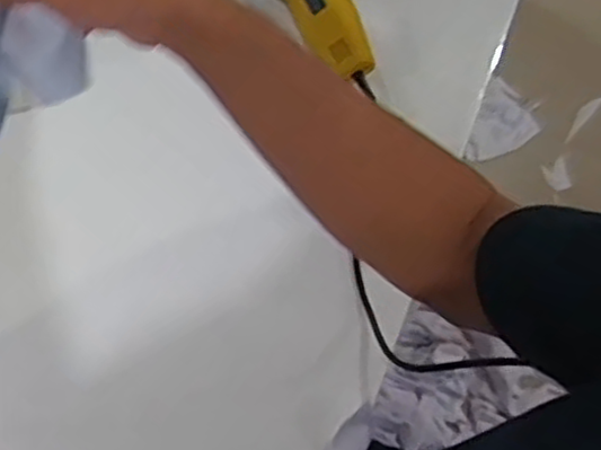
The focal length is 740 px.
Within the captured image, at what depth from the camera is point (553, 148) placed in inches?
69.10

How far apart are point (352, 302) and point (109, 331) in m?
0.220

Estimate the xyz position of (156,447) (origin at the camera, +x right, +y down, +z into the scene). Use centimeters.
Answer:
(-12.7, 19.0, 66.0)

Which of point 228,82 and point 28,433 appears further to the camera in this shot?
point 28,433

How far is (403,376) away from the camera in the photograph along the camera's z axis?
1433 millimetres

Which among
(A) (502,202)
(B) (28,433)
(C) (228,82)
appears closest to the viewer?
(C) (228,82)

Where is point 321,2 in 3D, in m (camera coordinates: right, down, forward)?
(0.022, -0.236, 0.776)

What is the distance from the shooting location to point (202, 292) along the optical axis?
695 millimetres

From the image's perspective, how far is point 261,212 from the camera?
692 mm

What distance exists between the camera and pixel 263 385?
0.688 metres

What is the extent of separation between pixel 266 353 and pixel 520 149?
125.3 cm

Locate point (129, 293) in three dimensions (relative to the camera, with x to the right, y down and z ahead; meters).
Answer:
(-0.160, 0.063, 0.685)

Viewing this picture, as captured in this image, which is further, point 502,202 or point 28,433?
point 28,433

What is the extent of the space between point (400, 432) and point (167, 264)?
839 millimetres

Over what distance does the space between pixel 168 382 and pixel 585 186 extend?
127.9 centimetres

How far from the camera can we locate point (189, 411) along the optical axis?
2.217 feet

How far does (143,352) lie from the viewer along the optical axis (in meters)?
0.680

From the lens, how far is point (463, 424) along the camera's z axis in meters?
1.456

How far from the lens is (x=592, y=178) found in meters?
1.686

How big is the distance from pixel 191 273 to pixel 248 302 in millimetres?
59

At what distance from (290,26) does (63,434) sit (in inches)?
19.52

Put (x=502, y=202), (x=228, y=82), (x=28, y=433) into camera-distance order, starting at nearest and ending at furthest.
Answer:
(x=228, y=82) → (x=502, y=202) → (x=28, y=433)
